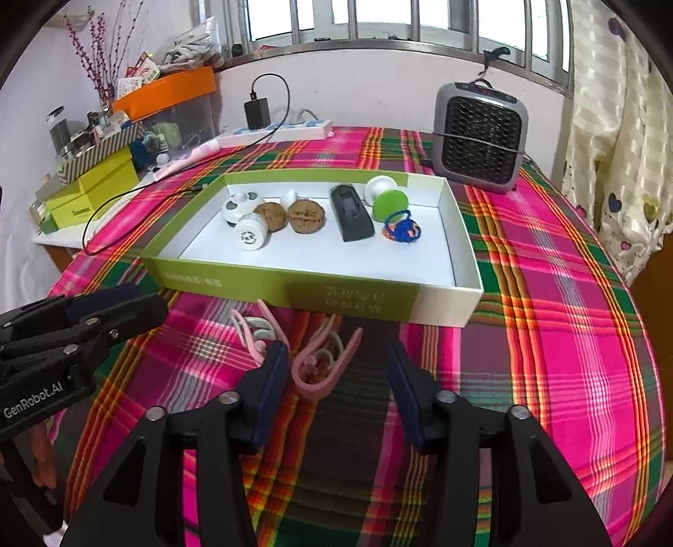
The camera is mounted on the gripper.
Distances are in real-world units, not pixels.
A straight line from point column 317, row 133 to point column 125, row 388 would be 47.4cm long.
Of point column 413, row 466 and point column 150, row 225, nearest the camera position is point column 413, row 466.
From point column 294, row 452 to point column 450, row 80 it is 67.2cm.
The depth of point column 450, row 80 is 40.3cm.
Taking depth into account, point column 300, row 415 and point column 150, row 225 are 30.3cm apart.
